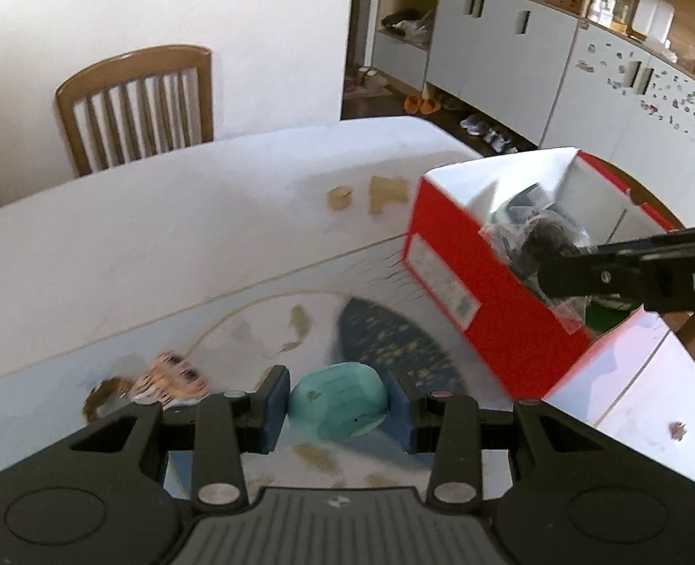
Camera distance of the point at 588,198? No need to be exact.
18 inches
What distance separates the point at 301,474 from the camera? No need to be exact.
10 inches
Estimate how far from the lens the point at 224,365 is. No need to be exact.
13 inches
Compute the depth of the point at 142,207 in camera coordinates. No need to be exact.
18 inches
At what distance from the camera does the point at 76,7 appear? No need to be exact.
27 inches
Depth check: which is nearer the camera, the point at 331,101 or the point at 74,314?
the point at 74,314
